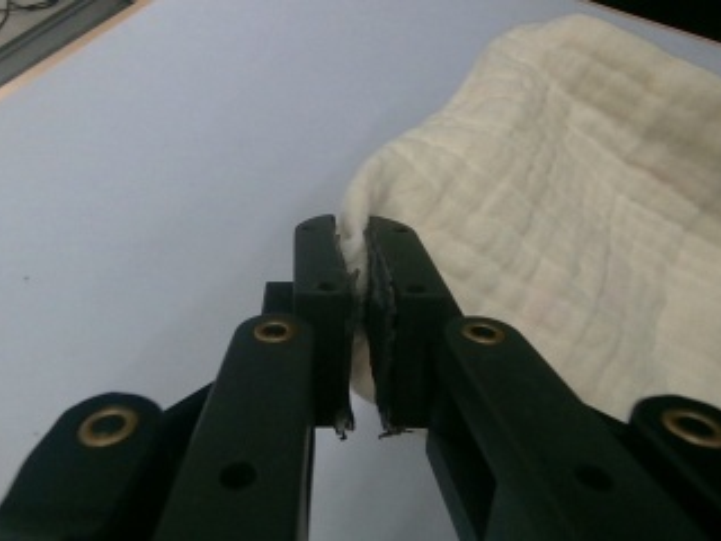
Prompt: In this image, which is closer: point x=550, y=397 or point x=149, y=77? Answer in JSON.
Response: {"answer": "point x=550, y=397"}

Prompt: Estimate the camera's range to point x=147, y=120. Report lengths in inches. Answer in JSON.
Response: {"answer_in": 10.9}

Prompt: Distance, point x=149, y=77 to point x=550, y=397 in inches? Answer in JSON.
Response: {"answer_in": 12.4}

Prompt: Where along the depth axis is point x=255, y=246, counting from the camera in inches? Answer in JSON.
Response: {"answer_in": 9.2}

